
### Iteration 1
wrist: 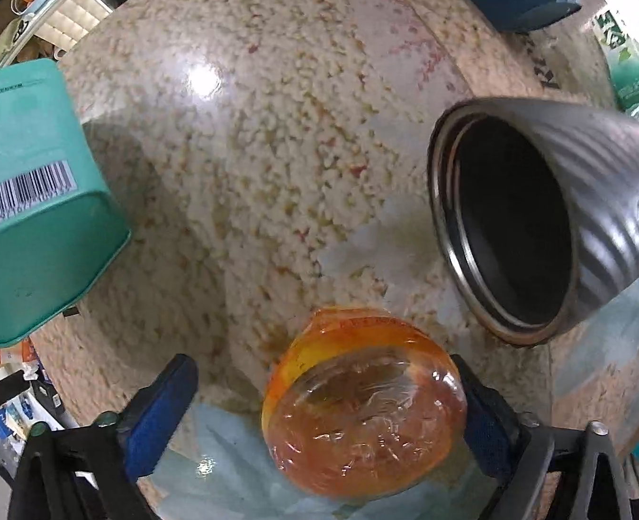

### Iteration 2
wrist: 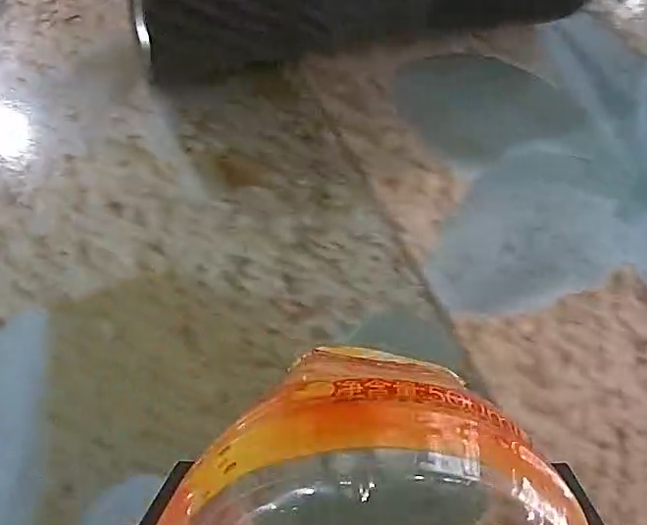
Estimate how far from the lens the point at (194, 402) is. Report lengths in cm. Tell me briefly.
Approximately 17.6 cm.
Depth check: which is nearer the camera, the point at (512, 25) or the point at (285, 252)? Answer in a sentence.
The point at (285, 252) is nearer the lens.
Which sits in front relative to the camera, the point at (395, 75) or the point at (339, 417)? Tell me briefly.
Looks like the point at (339, 417).
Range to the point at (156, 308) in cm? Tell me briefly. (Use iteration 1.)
Somewhere near 12.6 cm.
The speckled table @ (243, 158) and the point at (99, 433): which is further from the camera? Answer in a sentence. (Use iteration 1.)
The farther one is the speckled table @ (243, 158).
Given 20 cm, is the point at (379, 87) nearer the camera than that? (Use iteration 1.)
Yes
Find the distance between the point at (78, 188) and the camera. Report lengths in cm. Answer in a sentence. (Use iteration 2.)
That's 19.5 cm.
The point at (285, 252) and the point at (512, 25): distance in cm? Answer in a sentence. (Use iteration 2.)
I get 14.9 cm.
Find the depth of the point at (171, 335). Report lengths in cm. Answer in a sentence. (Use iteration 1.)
I'd say 12.7 cm.
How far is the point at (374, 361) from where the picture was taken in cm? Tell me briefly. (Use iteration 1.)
Around 7.2 cm.
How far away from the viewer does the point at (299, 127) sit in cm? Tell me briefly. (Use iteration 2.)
Somewhere near 21.2 cm.
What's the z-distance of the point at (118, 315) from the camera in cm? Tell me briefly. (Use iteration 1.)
Somewhere near 12.7 cm.
